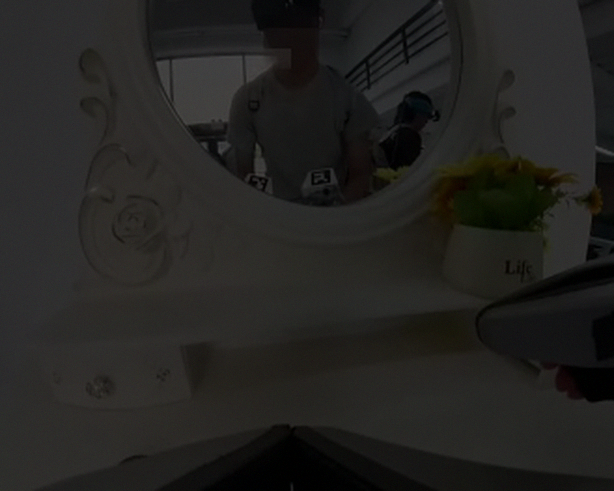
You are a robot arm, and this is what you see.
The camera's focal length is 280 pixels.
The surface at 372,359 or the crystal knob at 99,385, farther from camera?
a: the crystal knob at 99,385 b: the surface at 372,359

b

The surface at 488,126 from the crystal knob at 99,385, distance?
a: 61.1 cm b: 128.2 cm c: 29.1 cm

a

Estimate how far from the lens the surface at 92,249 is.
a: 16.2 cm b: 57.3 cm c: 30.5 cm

c

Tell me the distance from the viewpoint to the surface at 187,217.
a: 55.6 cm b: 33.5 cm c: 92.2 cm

b

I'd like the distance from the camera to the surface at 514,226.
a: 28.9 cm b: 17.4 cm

a

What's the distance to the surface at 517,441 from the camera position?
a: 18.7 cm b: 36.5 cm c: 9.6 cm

a

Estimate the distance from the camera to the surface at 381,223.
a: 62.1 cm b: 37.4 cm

b

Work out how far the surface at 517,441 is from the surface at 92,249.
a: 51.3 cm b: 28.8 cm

a

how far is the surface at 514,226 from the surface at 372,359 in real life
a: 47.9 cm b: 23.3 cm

b

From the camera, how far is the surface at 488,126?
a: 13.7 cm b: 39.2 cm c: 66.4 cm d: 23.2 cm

b

